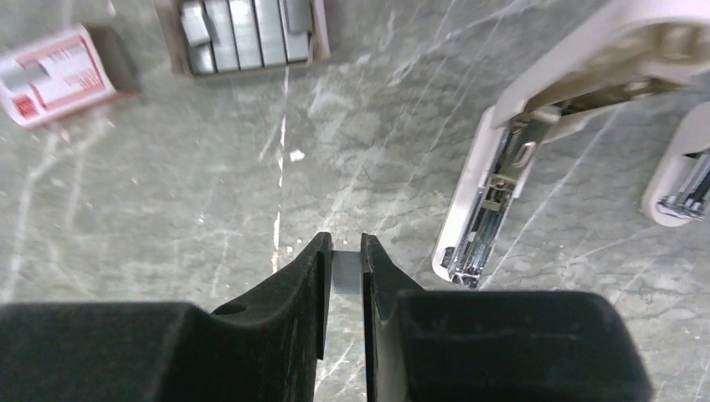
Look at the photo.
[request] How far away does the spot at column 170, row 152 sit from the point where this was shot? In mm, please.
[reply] 220 mm
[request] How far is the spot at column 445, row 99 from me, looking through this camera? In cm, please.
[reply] 19.9 cm
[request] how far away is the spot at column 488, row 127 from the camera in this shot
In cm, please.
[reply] 18.6 cm
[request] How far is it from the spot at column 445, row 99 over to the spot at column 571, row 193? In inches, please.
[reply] 3.6 in
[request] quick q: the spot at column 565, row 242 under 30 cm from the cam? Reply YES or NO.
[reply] YES
